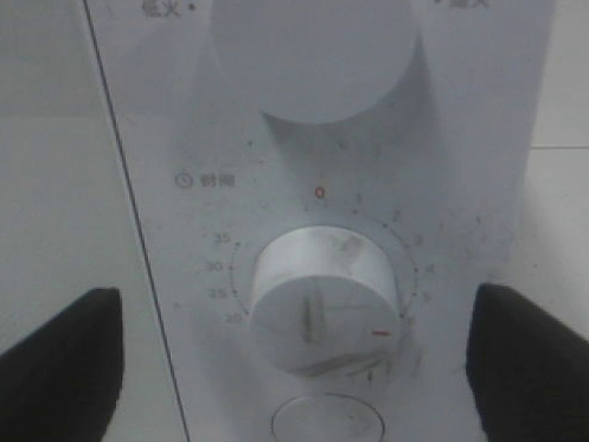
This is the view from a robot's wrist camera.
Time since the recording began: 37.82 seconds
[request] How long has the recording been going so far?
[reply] The recording has been going for 37.82 seconds.
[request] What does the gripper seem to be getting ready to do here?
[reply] It seems to be getting ready to grip and turn the lower dial on an appliance's control panel.
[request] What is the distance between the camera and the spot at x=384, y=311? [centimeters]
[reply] ~14.2cm
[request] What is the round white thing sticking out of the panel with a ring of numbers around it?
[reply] Knob
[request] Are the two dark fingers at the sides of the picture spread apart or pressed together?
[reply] They are spread apart.
